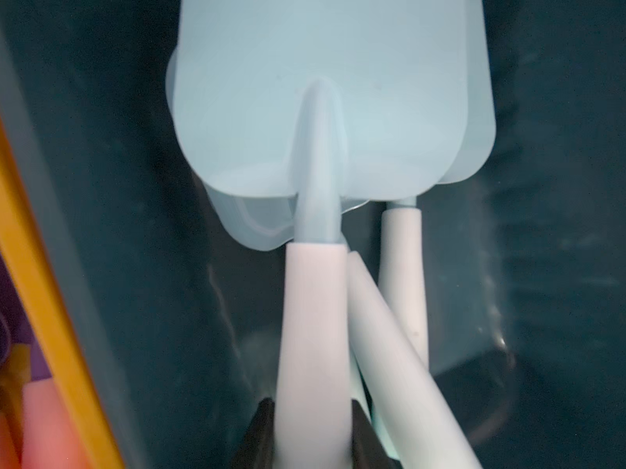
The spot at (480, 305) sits 14.7 centimeters from the camera.
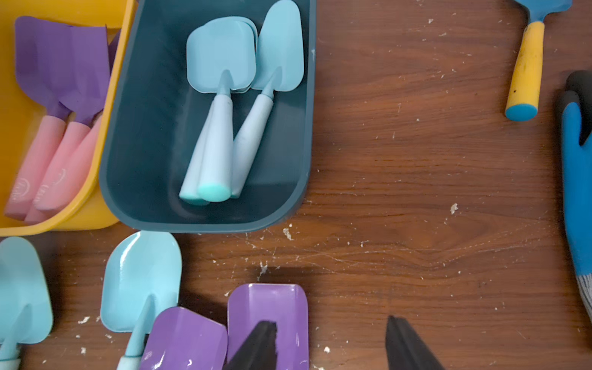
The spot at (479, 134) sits 24.9 centimeters from the camera.
